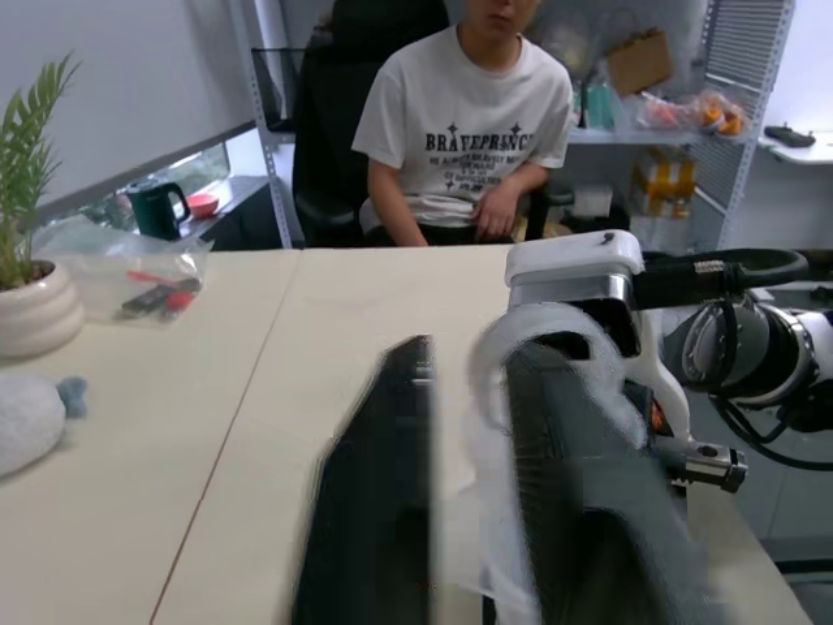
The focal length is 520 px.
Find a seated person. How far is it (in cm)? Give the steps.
Pixel: (473, 125)
Edges: (359, 123), (570, 123)
Apparent span = 570 - 359 = 211 px
Physical span: about 49.9 cm
Distance from the camera = focal length * physical span / apparent span = 520 * 49.9 / 211 = 123.0 cm
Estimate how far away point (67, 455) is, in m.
0.40
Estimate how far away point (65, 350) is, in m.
0.53
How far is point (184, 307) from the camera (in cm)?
59.9
